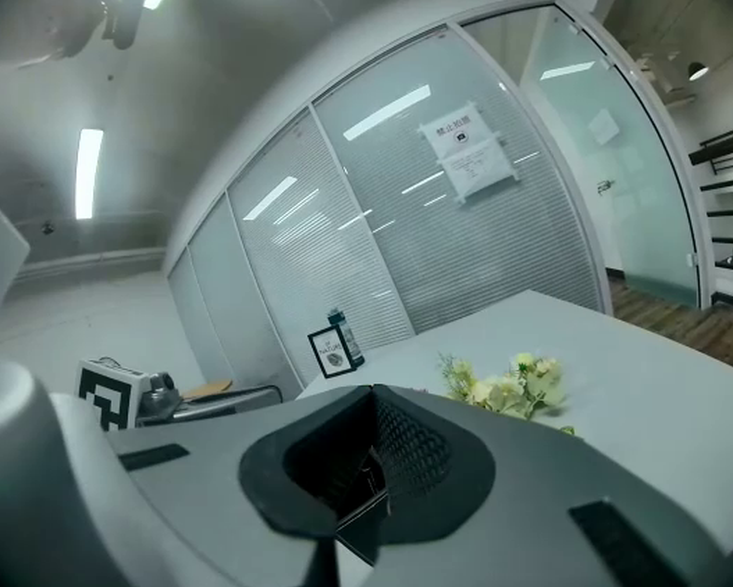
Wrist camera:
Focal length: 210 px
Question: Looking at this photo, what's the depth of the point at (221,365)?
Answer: Close to 2.32 m.

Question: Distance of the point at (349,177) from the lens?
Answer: 1.18 m.

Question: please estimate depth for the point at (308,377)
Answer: That's 1.67 m.

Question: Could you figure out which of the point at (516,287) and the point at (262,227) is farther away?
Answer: The point at (262,227) sits farther back.

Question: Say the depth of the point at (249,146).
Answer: It's about 1.51 m away.

